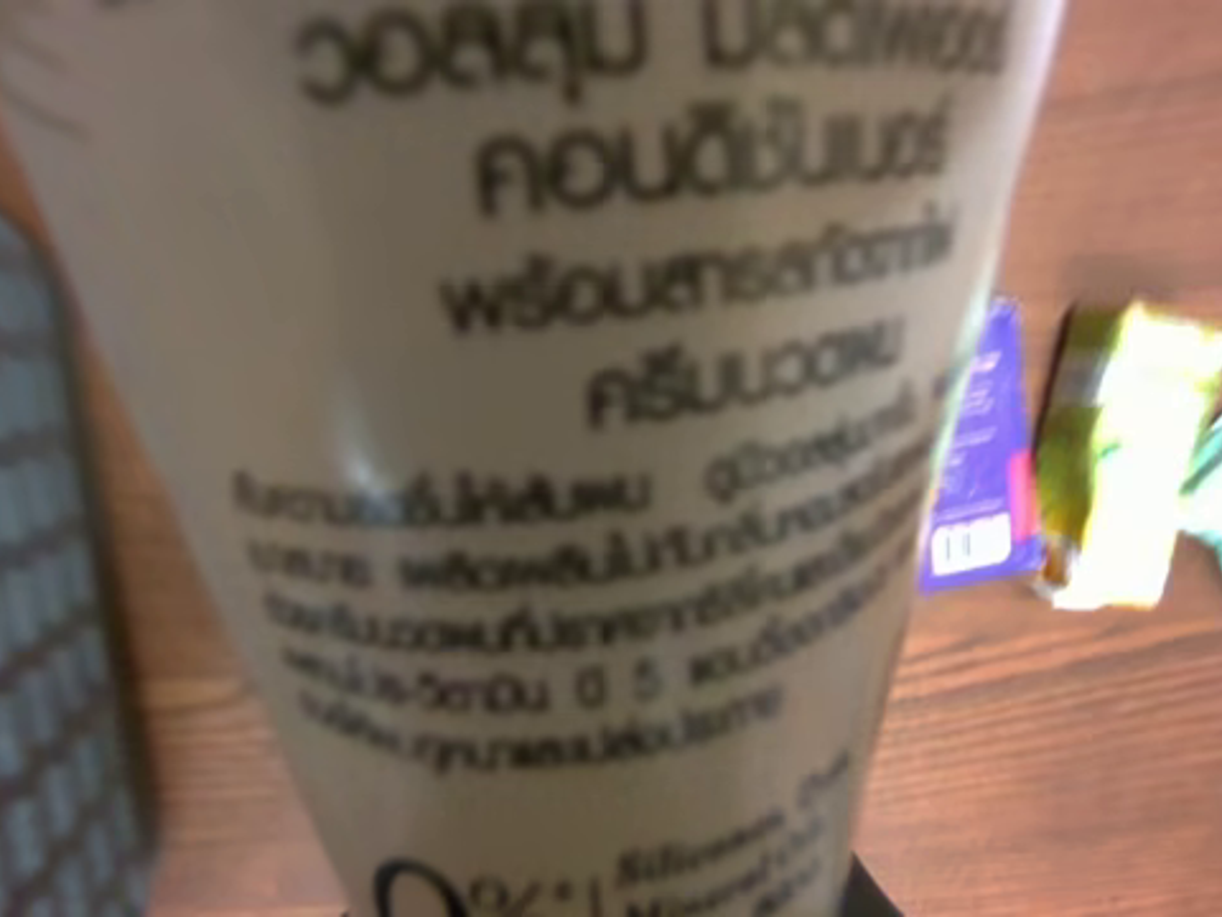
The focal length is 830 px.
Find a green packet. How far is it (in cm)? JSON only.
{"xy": [1144, 357], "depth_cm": 35.7}
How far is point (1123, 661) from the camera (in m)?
0.425
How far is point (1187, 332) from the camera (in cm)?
35.7
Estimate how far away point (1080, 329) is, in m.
0.379
